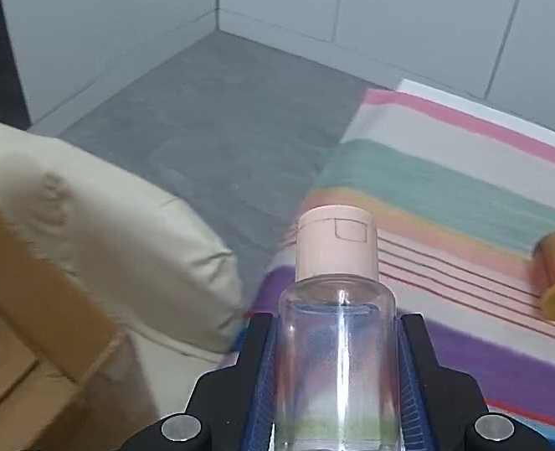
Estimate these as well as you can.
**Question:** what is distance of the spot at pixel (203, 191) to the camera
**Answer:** 113.8 cm.

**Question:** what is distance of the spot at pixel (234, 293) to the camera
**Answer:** 39.5 cm.

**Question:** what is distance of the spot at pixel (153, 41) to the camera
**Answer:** 140.4 cm.

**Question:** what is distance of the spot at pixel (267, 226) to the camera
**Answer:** 107.6 cm.

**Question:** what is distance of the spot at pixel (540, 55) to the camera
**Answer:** 110.5 cm.

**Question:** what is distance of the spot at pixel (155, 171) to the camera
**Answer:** 117.1 cm.

